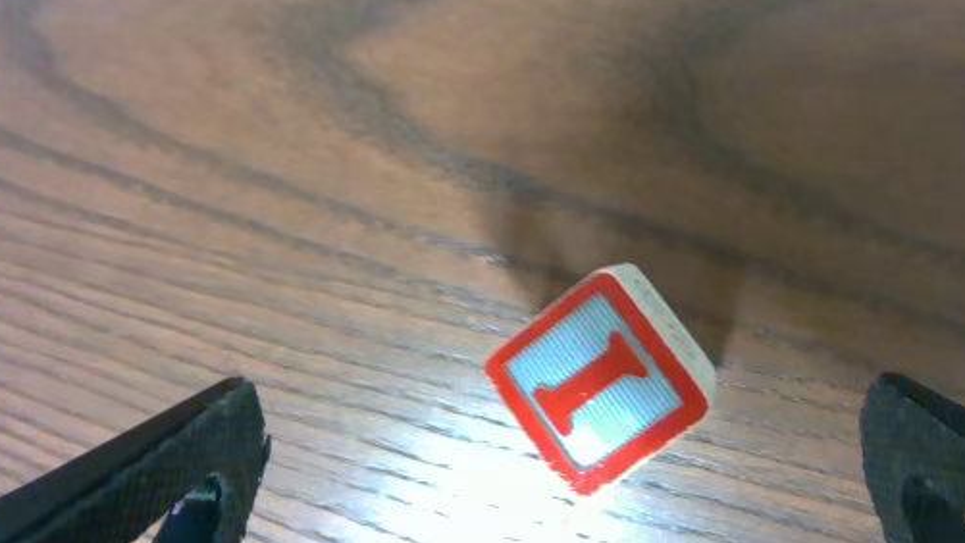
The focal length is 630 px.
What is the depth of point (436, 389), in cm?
14.7
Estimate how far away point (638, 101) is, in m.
0.14
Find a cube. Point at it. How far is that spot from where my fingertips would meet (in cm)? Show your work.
Where the fingertips would meet: pixel (553, 427), depth ≈ 9.5 cm
Cube: pixel (601, 374), depth ≈ 10.5 cm
Ahead = object depth - fingertip depth = 10.5 - 9.5 = 1.0 cm
Right of the fingertips ≈ 0.8 cm
Down from the fingertips ≈ -0.5 cm
Distance = sqrt(ahead^2 + right^2 + down^2) = sqrt(1.0^2 + 0.8^2 + (-0.5)^2) = 1.4 cm
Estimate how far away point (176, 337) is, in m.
0.17
